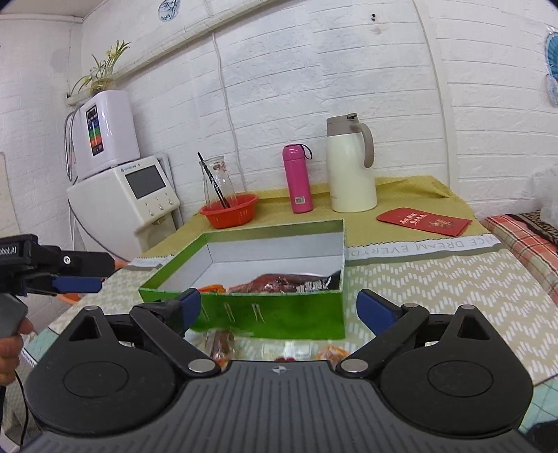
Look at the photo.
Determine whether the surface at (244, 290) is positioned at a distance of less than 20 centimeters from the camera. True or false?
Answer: False.
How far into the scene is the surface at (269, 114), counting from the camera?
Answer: 75.0 centimeters.
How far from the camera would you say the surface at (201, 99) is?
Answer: 78.3 centimeters.
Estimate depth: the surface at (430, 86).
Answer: 58.4 centimeters.
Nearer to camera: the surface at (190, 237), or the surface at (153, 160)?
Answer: The surface at (190, 237).
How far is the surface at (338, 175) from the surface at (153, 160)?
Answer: 66.3 centimeters.
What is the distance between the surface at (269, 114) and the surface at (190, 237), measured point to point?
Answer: 44.0 centimeters.
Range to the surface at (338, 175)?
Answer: 65.8 centimeters.
